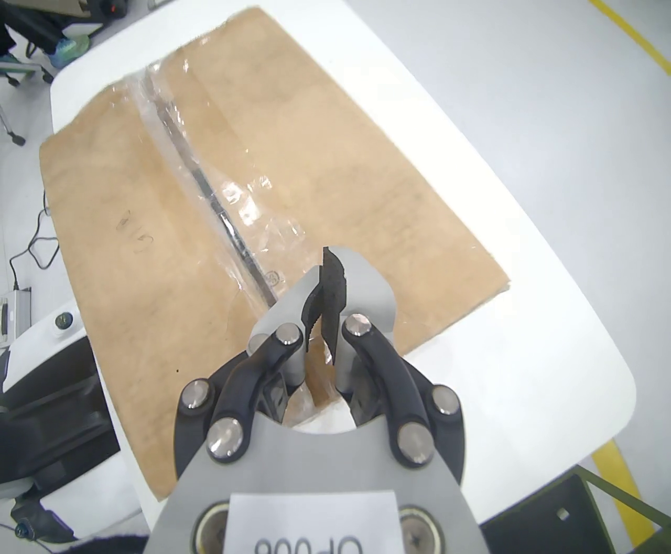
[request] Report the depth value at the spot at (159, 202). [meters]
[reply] Close to 0.176 meters.
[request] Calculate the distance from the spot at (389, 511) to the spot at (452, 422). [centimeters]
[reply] roughly 2.8 centimeters
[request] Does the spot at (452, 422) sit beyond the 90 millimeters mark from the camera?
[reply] No.
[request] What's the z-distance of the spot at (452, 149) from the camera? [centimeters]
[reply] I'd say 32.9 centimeters.
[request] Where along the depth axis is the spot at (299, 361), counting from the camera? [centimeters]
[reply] It's 8.6 centimeters away.
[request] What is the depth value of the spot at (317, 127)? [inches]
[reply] 6.7 inches from the camera.
